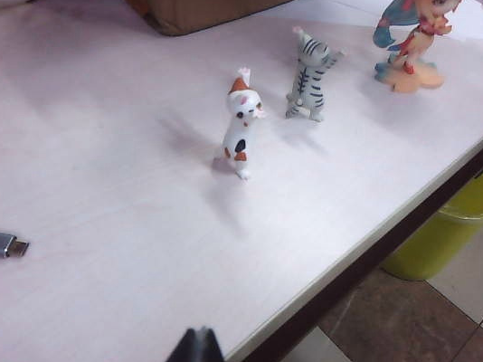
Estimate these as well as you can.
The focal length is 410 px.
Input: Looking at the image, is the doll @ <421, 14> situated on the gripper's left or right?
Output: right
Input: I want to know how far the doll @ <421, 14> is from the camera.
Output: 27.6 centimeters
Input: How much up-down offset separates the doll @ <421, 14> from the TCP's approach line in the tool frame?
Output: up by 4.2 centimeters
